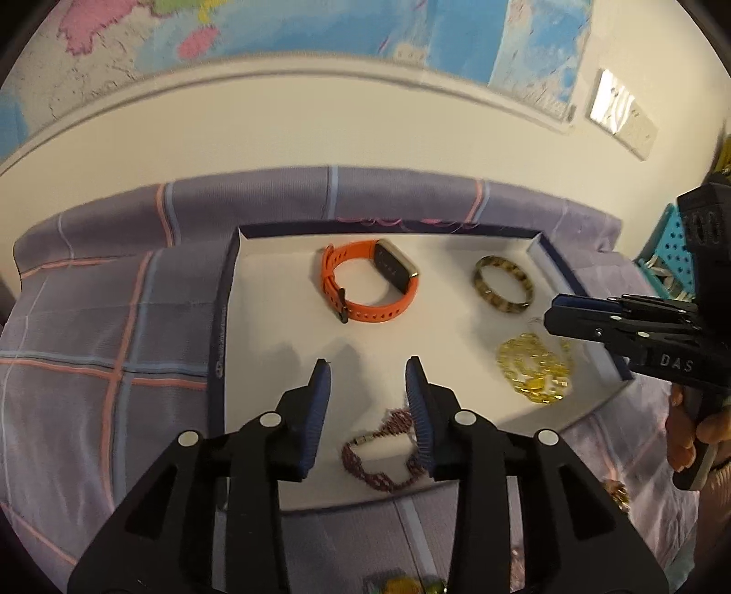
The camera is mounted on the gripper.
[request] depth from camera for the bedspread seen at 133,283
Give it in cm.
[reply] Around 16.9 centimeters
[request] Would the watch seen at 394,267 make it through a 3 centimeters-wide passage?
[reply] No
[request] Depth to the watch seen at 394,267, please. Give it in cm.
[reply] Around 19.9 centimeters
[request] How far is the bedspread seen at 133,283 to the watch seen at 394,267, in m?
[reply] Around 0.211 meters
